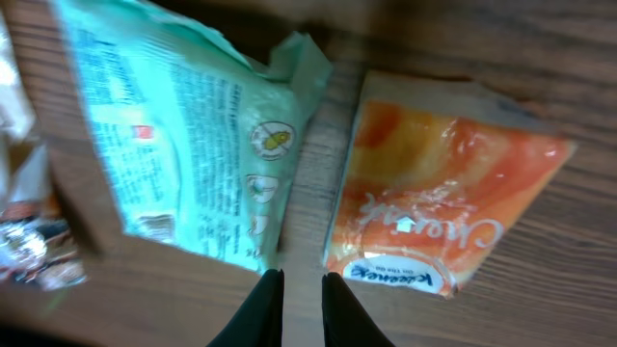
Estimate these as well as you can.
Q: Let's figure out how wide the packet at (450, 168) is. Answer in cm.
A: 5
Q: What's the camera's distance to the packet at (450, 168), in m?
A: 0.08
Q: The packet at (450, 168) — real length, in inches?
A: 3
